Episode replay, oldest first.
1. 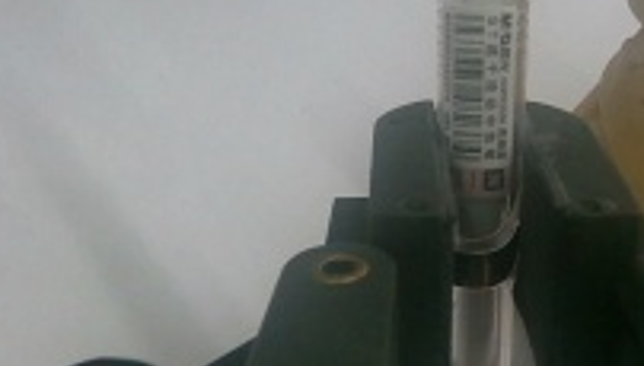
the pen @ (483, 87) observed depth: 7.6 cm.
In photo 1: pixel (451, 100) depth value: 7.8 cm.
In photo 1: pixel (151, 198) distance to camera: 18.7 cm.
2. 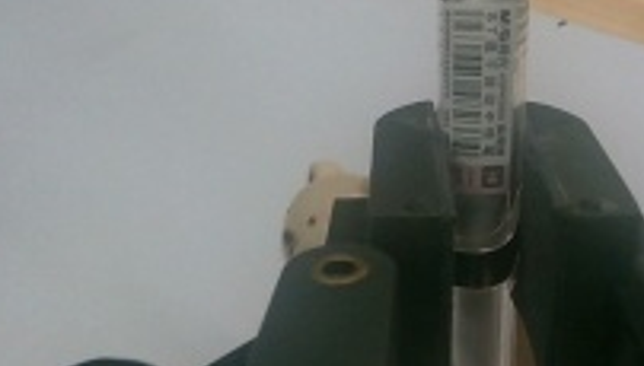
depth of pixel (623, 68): 31.4 cm.
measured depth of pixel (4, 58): 41.7 cm.
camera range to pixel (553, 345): 7.5 cm.
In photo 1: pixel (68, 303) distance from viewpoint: 16.6 cm.
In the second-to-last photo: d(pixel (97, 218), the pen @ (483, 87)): 12.9 cm.
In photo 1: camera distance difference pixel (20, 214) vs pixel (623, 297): 10.9 cm.
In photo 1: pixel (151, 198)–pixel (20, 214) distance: 3.0 cm.
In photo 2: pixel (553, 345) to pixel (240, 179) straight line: 23.9 cm.
